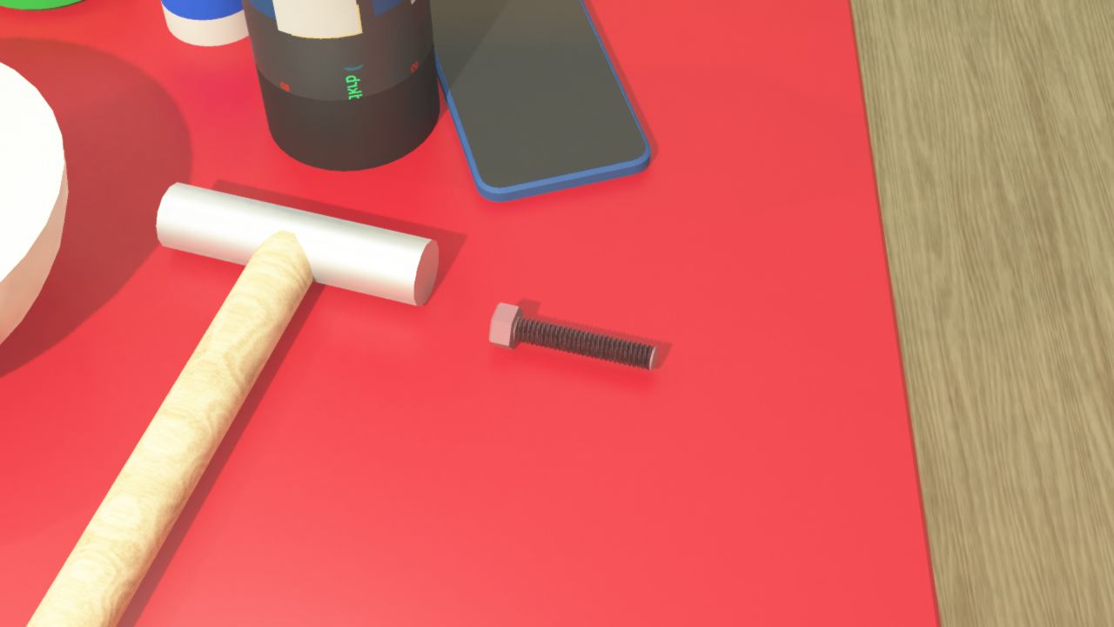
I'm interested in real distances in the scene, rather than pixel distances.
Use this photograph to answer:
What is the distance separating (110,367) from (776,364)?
25.5 centimetres

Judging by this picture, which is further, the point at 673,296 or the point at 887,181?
the point at 887,181

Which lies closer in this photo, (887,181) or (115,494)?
(115,494)

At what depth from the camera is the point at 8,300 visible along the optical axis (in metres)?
0.566

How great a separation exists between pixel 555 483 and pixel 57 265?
23.1 cm

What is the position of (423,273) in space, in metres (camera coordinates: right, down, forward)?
(-0.052, -0.015, 0.627)

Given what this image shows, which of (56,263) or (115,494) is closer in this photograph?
(115,494)

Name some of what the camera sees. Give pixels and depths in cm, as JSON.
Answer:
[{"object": "hammer", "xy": [221, 373], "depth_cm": 58.6}]

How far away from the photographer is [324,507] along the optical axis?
0.575 meters

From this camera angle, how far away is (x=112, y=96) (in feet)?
2.373

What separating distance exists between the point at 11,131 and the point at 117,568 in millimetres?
206

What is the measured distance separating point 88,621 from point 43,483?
0.081m

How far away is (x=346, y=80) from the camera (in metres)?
0.650

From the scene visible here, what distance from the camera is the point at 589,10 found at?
0.756m

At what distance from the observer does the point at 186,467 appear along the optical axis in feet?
1.849

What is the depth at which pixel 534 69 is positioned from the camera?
2.350ft

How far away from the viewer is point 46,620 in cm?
51.8

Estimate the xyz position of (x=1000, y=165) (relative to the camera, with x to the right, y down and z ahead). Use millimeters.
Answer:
(551, -184, 2008)
